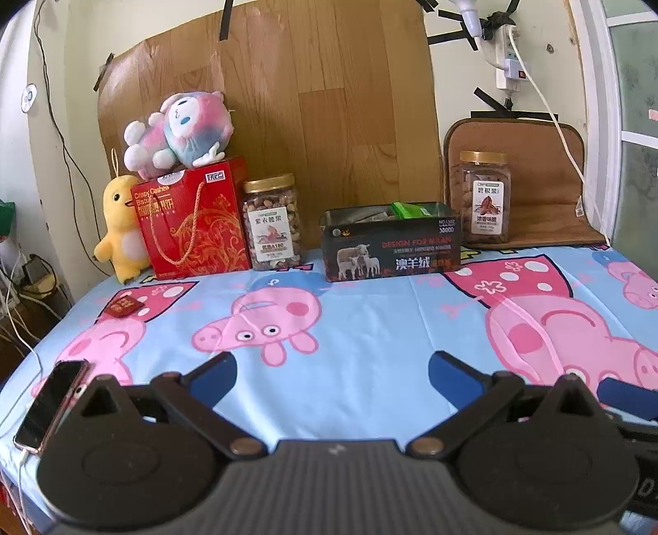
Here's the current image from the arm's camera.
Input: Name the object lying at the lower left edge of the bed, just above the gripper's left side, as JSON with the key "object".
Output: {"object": "smartphone"}
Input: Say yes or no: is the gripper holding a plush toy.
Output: No, it isn't.
Input: how far away is the small red packet located at (122, 307) from the point at (138, 300)
(in cm) Leave out the unit.
Output: 3.3
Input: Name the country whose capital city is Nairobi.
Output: Kenya
Input: How far do you reckon the wooden board located at (329, 103) is from the bench located at (370, 329) (cm)? Leave out the unit.
Output: 42.3
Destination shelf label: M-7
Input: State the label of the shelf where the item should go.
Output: M-7
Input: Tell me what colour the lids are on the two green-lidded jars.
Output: The jars' lids are gold, not green.
